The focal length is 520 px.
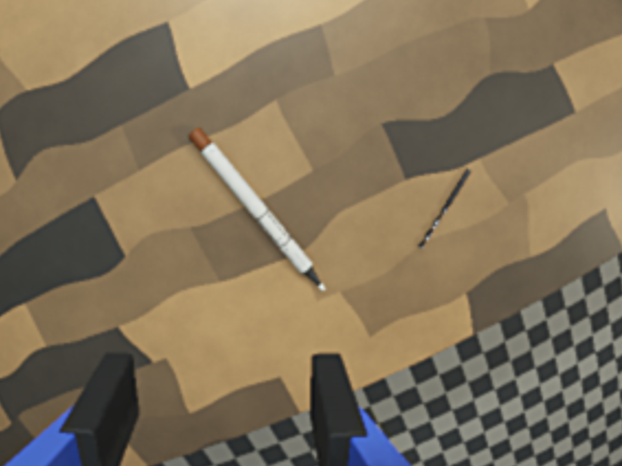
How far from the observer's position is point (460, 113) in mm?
338

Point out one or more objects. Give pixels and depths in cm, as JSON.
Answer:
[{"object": "pen", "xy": [253, 205], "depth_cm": 33.2}]

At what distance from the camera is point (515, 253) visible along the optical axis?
36.8 cm

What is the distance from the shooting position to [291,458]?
120.2 centimetres

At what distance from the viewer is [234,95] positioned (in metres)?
0.323

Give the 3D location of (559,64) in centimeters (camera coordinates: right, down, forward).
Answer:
(18.3, -12.0, 33.5)

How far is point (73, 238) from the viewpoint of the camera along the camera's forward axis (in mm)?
337

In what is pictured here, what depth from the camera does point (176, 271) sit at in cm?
35.0

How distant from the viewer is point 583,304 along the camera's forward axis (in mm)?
1165

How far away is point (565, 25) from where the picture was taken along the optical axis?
0.328m
